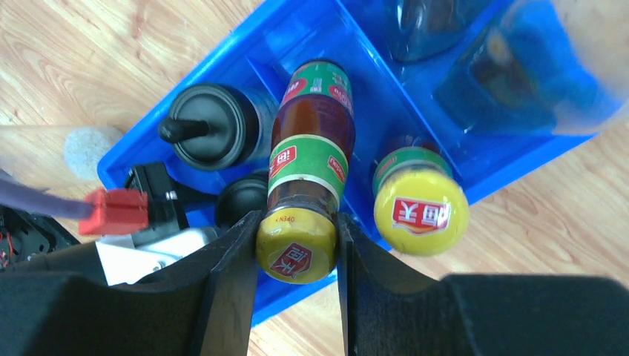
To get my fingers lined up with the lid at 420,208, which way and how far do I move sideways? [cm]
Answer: Right 4.4 cm.
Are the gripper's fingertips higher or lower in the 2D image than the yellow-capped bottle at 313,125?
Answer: Lower.
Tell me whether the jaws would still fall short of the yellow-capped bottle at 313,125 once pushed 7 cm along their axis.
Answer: No.
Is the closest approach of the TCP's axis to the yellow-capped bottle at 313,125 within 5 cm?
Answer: Yes.
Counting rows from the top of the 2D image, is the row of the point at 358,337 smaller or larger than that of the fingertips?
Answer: Larger.
